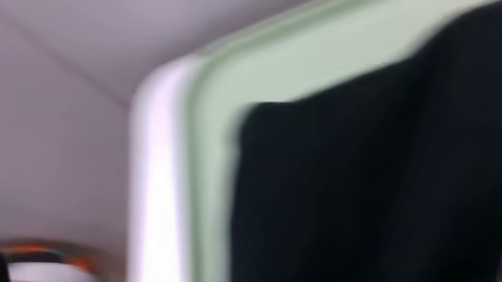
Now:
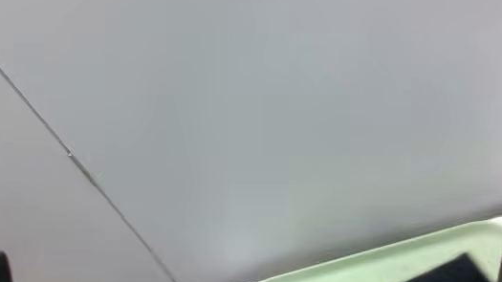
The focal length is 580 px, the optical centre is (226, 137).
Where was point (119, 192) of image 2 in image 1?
out of view
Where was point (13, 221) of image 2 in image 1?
out of view
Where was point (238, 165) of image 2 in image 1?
out of view
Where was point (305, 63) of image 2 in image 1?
out of view
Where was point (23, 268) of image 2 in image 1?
out of view
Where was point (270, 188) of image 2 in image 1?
out of view
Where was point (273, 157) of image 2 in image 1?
out of view
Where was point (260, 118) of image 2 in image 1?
out of view
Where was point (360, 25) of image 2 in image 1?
out of view
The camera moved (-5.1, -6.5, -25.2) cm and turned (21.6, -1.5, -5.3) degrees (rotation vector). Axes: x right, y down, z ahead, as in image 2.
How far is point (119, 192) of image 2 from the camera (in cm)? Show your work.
Same point in image 1: out of view, so can't triangulate
Depth by eye ≈ 59.0 cm
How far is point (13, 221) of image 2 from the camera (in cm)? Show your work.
Same point in image 1: out of view, so can't triangulate
Depth by eye ≈ 61.8 cm
